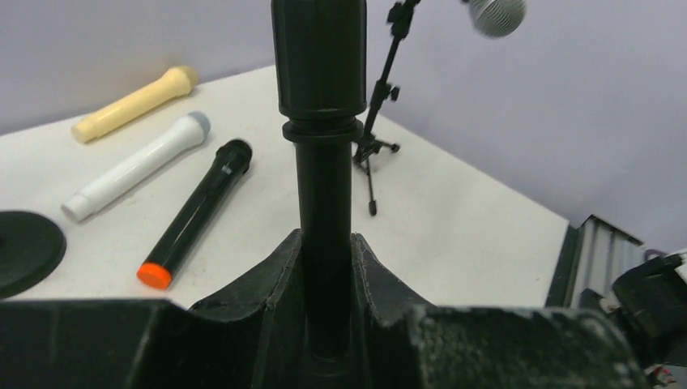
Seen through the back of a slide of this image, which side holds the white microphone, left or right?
Right
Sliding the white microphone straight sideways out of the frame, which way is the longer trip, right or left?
Right
